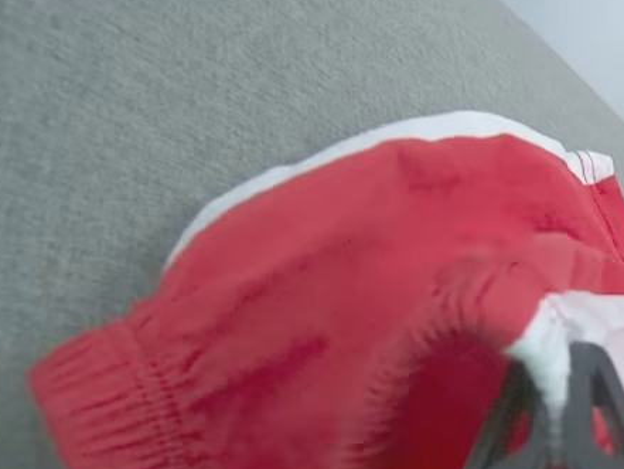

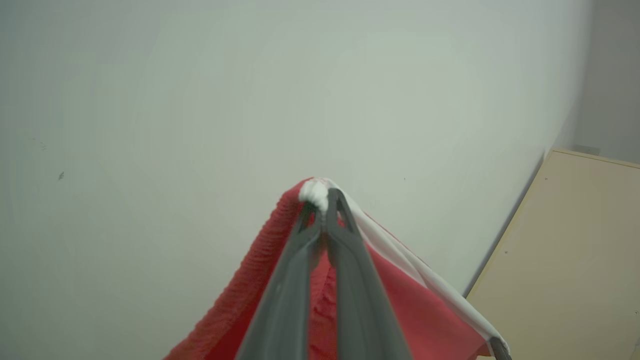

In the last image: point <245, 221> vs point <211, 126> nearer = point <211, 126>
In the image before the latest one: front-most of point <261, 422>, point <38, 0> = point <261, 422>
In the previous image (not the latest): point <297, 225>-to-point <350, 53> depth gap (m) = 0.077
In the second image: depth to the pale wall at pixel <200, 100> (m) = 0.321
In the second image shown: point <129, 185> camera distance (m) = 0.295
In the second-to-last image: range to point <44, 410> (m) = 0.139
